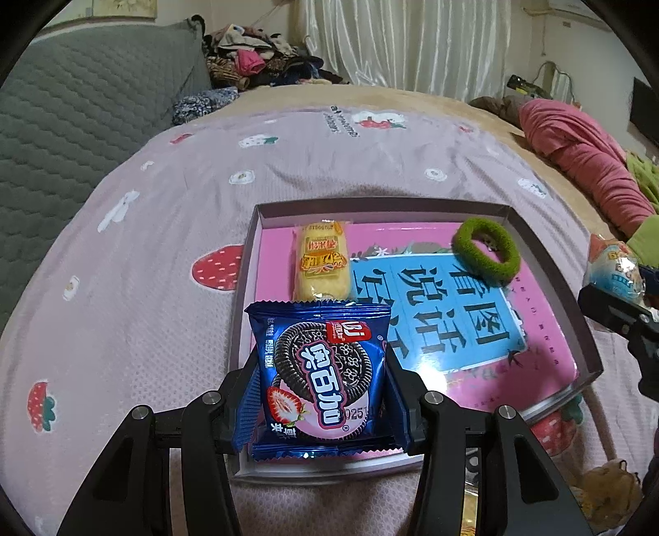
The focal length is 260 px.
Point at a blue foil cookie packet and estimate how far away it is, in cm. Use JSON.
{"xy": [321, 352], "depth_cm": 10.2}
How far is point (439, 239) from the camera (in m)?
0.244
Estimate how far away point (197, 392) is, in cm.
15.0
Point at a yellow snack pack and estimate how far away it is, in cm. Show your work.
Location: (323, 269)
Endpoints: (296, 261), (348, 260)
Span in the image = sqrt((348 - 296)^2 + (261 - 260)^2) = 52 px
Physical span ≈ 3.9 cm
Distance from the camera = focal length * physical span / span in the image = 260 * 3.9 / 52 = 19.5 cm
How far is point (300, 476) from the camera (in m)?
0.108
